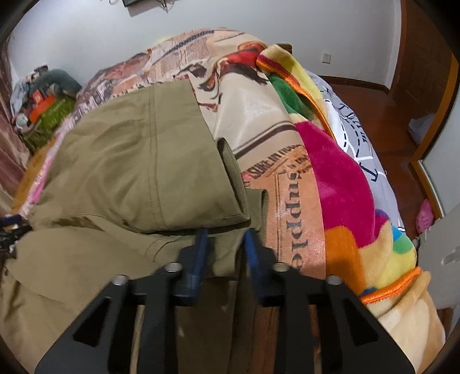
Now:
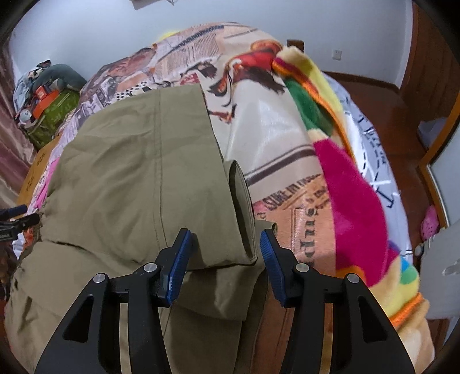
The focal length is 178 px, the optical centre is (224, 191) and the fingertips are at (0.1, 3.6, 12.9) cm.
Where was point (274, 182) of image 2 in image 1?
[257, 154]
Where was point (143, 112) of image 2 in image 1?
[138, 103]
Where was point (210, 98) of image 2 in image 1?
[199, 93]
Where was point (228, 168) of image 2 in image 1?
[215, 143]
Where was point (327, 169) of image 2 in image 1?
[308, 146]
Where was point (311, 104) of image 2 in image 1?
[293, 95]
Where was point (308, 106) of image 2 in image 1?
[289, 96]
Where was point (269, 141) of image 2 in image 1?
[252, 121]
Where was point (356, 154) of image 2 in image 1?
[337, 134]
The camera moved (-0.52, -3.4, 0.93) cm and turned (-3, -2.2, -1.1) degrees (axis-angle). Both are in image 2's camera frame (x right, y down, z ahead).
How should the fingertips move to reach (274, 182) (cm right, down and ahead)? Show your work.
Match in image 1: (257, 154)
Lens distortion: small
With the camera's turn undone = (257, 154) rotated by (3, 2.2, 1.1) degrees = (265, 145)
Shift in y = 145 - 182 = -37 px
Pixels from centre = 145 - 191 = -46 px
Depth = (focal length * move down - pixels from centre * move ahead) / shift = (178 * (-3.4) - (-46) * 0.93) / (-37) = (-605.2 - (-42.78)) / (-37) = -562.42 / (-37) = 15.2 cm
Right of the camera = (x - centre x) * depth / focal length = (274 - 224) * 15.2 / 178 = 4.3 cm
Down from the camera = (y - centre y) * depth / focal length = (182 - 191) * 15.2 / 178 = -0.8 cm
From the fingertips = (right, down, depth) - fingertips = (4.3, -0.8, 15.2) - (0.1, 3.6, 12.9) = (4.2, -4.4, 2.3) cm
Between the fingers? no
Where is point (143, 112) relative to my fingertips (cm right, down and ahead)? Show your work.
Match in image 1: (138, 103)
Lens distortion: too large to triangulate
Depth by eye ~ 20.1 cm
Right of the camera ~ -10.8 cm
Down from the camera ~ -10.4 cm
From the fingertips = (right, down, depth) - fingertips = (-10.8, -10.4, 20.1) - (0.1, 3.6, 12.9) = (-10.9, -14.0, 7.2) cm
Between the fingers? no
